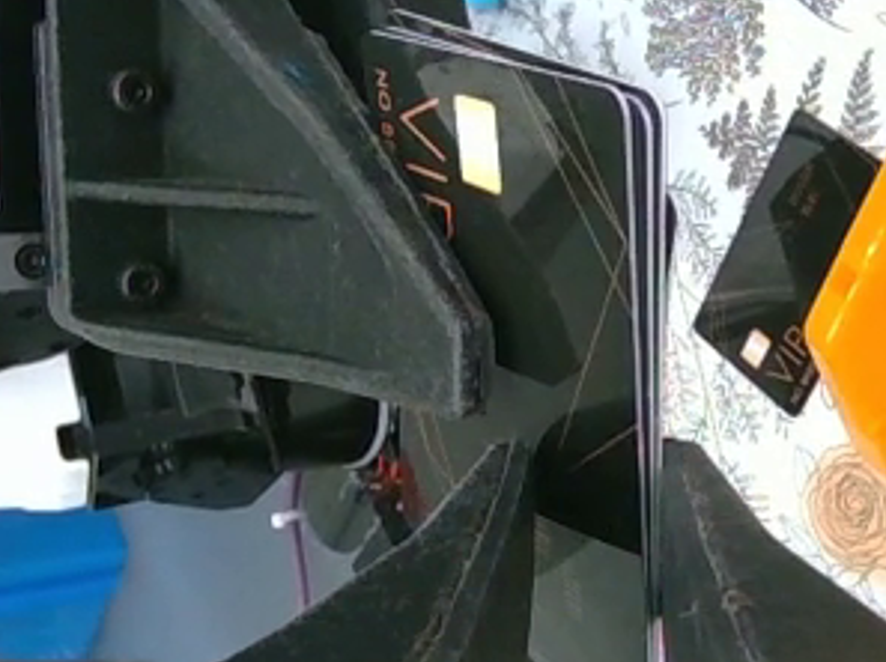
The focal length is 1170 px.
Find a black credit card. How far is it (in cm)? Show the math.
Position in the image: (768, 284)
Opposite edges: (746, 373), (852, 140)
Span in pixels = √((852 - 746)² + (373 - 140)²) = 256 px
True span ≈ 8.4 cm
Depth = focal length × true span / span in pixels = 1170 × 8.4 / 256 = 38.4 cm
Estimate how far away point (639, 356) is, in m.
0.133
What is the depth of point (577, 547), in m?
0.144
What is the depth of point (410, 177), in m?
0.156
